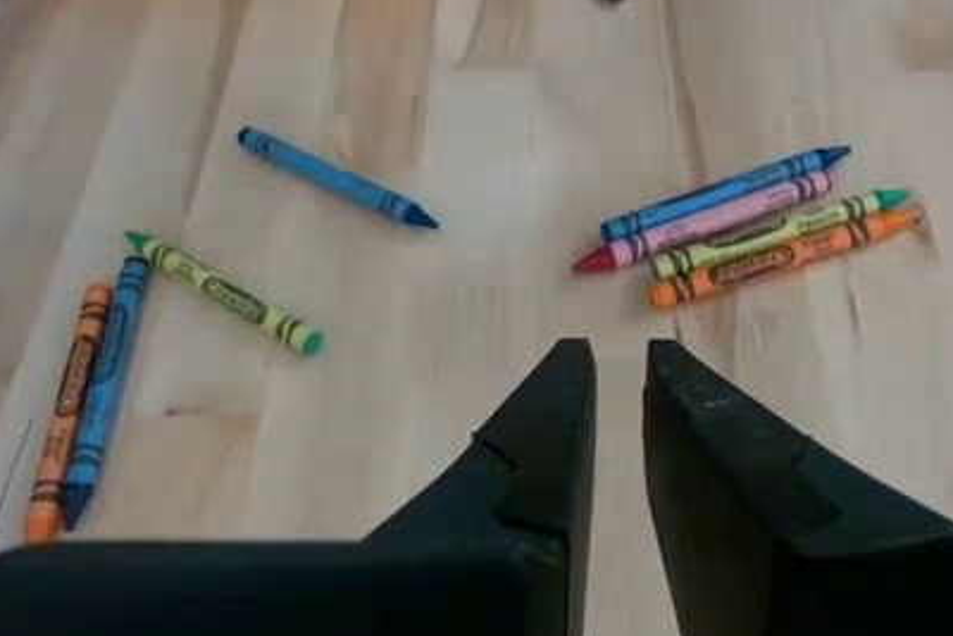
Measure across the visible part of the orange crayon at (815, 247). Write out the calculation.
Physical span ≈ 9.6 cm
Opposite edges: (651, 299), (921, 215)
Span in pixels = √((921 − 651)² + (299 − 215)²) = 283 px
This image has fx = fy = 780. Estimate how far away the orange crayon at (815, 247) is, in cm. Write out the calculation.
Depth = focal length × physical span / span in pixels = 780 × 9.6 / 283 = 26.5 cm
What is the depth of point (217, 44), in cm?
33.4
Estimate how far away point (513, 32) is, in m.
0.322
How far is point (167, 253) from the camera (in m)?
0.271
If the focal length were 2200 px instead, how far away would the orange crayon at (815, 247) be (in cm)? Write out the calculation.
Depth = focal length × physical span / span in pixels = 2200 × 9.6 / 283 = 74.6 cm
